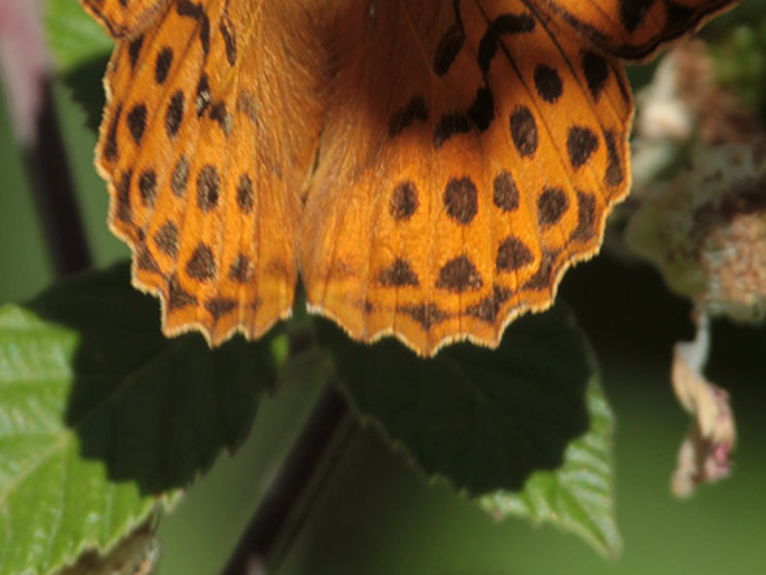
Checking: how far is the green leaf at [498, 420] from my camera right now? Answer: I'd say 187 millimetres.
